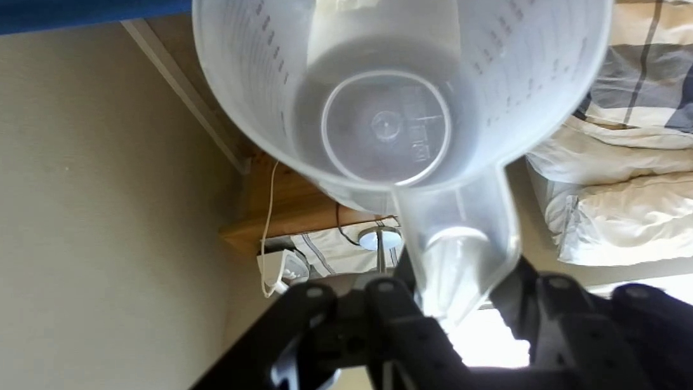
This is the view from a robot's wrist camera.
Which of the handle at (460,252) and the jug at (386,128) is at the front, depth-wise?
The handle.
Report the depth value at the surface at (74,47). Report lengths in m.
1.151 m.
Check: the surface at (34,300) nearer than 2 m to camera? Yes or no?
Yes.
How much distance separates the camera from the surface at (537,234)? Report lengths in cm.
182.2 cm.
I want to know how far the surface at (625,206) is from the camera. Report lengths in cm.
114.5 cm.
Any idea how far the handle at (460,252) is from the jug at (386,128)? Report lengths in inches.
4.1 in.
